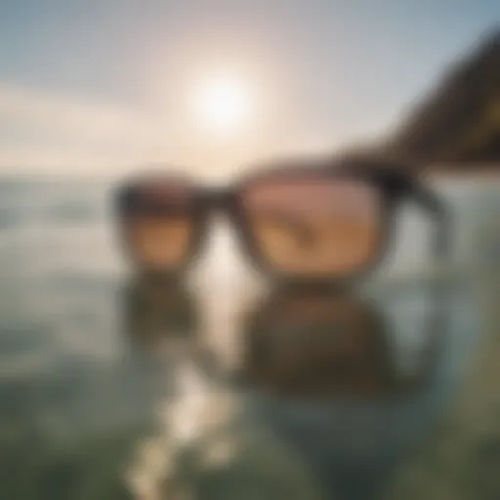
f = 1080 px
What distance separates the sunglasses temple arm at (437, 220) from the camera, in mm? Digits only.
444
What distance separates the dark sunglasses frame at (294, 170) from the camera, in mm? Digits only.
438
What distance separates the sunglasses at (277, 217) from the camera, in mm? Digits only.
455
